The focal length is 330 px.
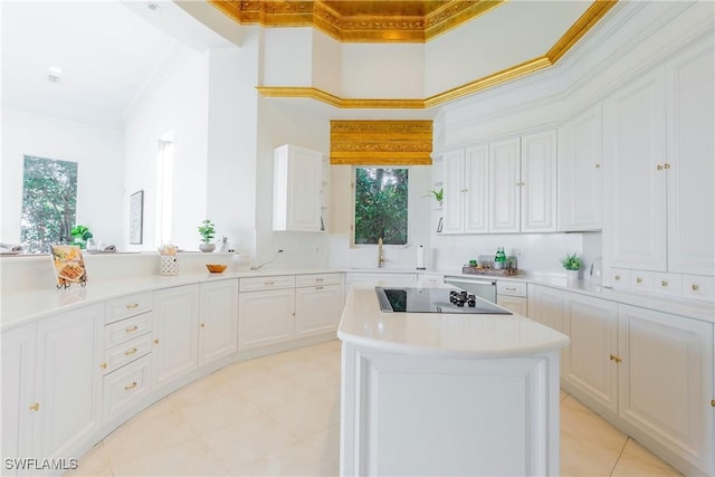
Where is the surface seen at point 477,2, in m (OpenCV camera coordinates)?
(1.40, -2.74, 3.81)

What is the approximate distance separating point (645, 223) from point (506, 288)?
51.5 inches

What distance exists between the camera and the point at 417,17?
4.28 metres

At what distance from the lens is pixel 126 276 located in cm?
280

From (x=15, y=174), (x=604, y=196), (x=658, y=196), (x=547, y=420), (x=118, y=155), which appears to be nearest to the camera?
(x=547, y=420)

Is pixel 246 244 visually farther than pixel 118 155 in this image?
No

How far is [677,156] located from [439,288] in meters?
1.58

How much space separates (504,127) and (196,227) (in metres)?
3.87

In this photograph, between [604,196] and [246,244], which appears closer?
[604,196]

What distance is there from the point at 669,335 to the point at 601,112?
175 centimetres

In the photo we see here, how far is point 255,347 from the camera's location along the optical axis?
3340mm

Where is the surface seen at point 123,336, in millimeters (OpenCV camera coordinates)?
(-1439, 604, 2012)

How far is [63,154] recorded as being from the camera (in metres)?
6.04

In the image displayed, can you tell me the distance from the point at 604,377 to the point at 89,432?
3.14 meters

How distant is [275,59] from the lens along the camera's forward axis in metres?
4.00

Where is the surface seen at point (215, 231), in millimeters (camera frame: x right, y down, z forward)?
(-1701, -80, 3908)

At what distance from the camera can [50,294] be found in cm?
188

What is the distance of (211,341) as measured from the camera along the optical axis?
292 cm

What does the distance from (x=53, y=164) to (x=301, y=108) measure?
16.7 feet

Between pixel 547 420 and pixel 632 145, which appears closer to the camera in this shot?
pixel 547 420

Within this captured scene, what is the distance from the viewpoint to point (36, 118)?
5.82 metres

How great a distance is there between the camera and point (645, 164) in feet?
7.06

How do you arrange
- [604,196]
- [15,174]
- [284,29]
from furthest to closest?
[15,174] → [284,29] → [604,196]
